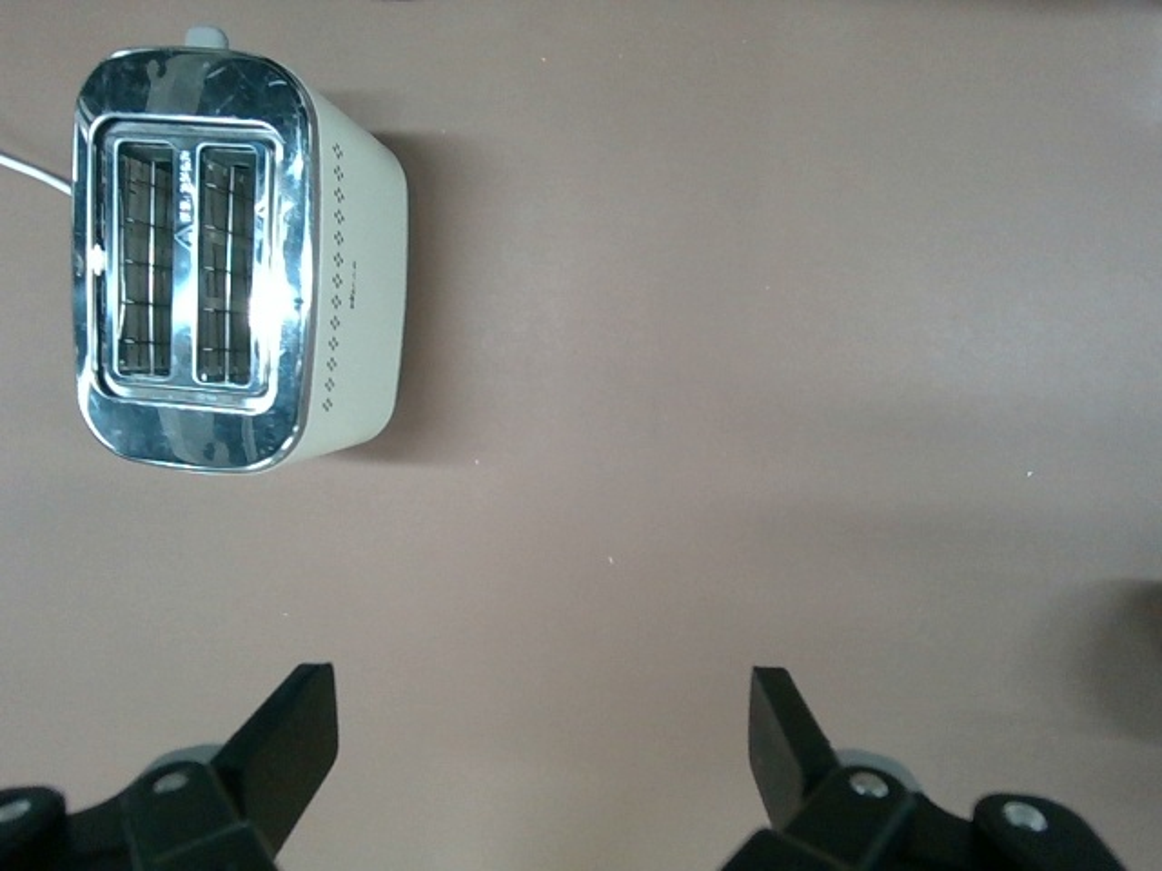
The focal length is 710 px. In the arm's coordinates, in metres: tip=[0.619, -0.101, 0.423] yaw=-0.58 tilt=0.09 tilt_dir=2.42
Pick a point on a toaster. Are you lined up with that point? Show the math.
Toaster: pixel (240, 213)
Going straight down, the gripper lands at: (622, 480)
Gap right in the image ≈ -0.237 m
Gap up in the image ≈ 0.192 m
Image right, in the arm's axes = (cos(yaw), sin(yaw)) = (cos(-0.58), sin(-0.58)) = (0.836, -0.548)
Image up, in the arm's axes = (-sin(yaw), cos(yaw)) = (0.548, 0.836)
Move = gap right × image right + gap up × image up = -0.237 × (0.836, -0.548) + 0.192 × (0.548, 0.836) = (-0.093, 0.290) m
Target = tip + move = (0.619, -0.101) + (-0.093, 0.290) = (0.526, 0.189) m
Length of the move = √((-0.093)² + 0.290²) = 0.305 m
Lined up (within 0.02 m)? 0.305 ≥ 0.02, so no
